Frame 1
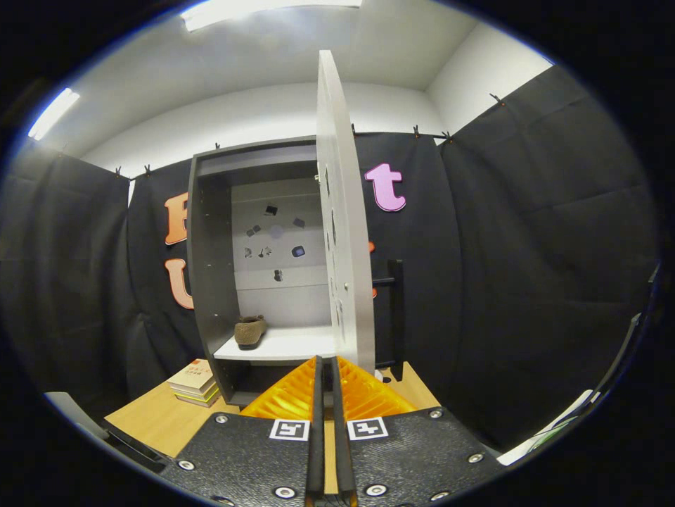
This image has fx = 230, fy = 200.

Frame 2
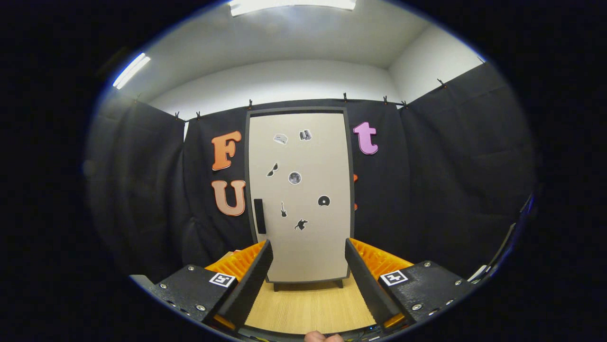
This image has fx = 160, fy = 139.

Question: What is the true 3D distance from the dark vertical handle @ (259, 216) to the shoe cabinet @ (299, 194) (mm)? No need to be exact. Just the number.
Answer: 155

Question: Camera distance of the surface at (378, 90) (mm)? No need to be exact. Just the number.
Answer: 1318

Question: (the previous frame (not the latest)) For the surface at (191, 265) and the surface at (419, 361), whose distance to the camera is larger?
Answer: surface at (419, 361)

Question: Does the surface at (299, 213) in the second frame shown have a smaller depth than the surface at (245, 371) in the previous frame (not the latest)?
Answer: Yes

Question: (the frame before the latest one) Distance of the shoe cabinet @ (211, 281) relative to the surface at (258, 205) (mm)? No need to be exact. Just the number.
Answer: 374

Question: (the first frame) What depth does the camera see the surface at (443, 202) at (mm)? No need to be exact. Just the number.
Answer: 992

